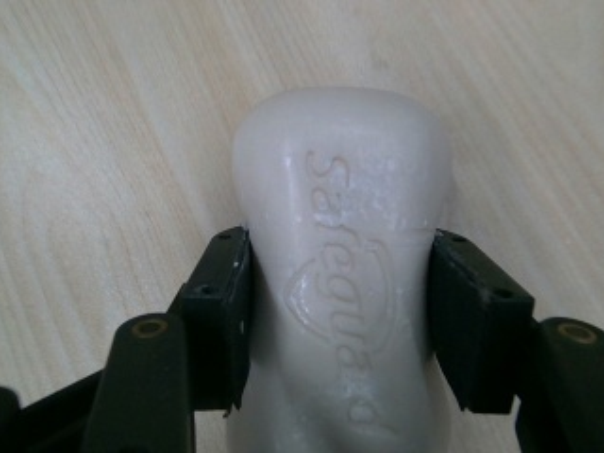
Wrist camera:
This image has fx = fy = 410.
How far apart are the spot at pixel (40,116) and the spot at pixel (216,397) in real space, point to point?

around 3.9 in

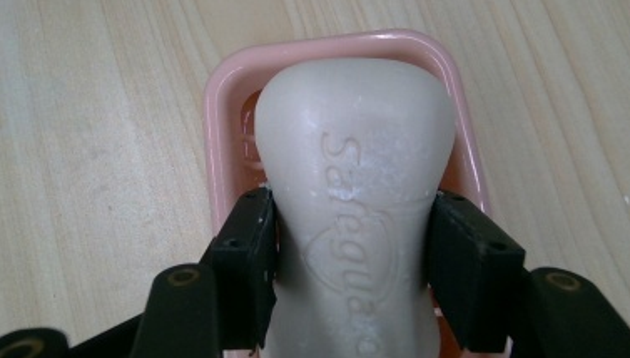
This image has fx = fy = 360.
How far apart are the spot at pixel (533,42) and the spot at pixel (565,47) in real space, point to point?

around 0.6 in

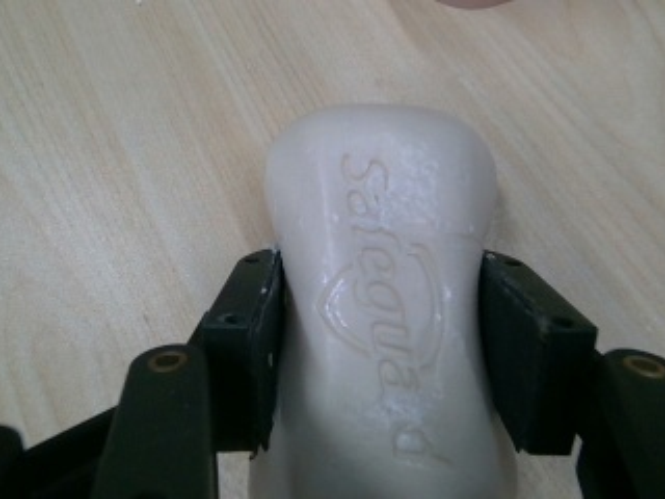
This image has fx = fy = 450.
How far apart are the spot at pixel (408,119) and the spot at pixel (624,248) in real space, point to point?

around 3.1 in

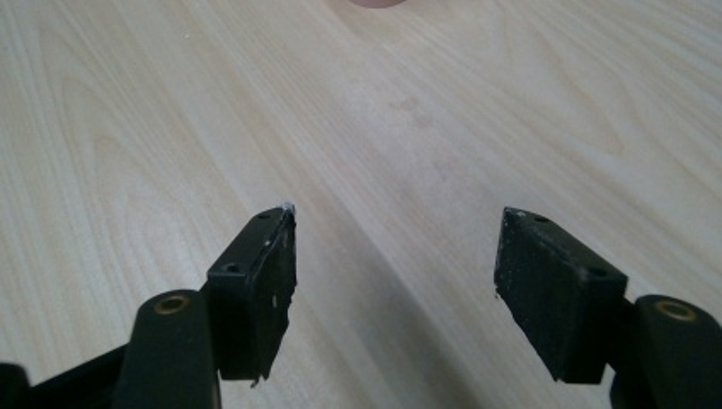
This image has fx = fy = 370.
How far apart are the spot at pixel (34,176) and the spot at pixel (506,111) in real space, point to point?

around 8.2 in

